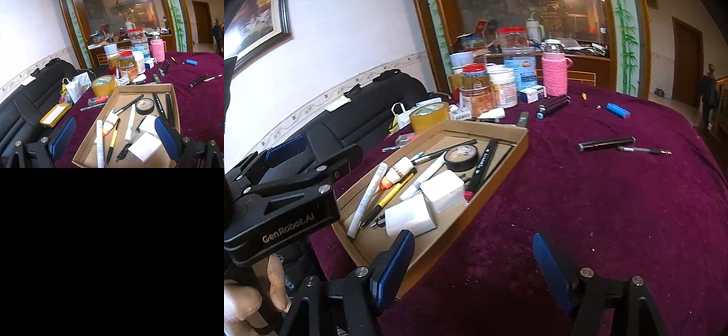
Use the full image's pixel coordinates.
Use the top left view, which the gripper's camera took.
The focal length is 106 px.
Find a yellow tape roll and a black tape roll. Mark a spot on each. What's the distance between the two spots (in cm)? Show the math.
Yellow tape roll: at (104, 85), depth ~ 42.2 cm
Black tape roll: at (145, 106), depth ~ 30.7 cm
Gap in the image plane ~ 15.0 cm
Depth gap = 42.2 - 30.7 = 11.5 cm
Total distance = sqrt(gap in the image plane**2 + depth gap**2) = sqrt(15.0**2 + 11.5**2) = 18.9 cm
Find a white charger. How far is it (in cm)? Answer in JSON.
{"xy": [144, 148], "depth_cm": 17.8}
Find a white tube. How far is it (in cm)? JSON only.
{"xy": [100, 145], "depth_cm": 21.7}
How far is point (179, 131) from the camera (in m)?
0.17
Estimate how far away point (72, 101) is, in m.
1.01
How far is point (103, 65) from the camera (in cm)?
157.8
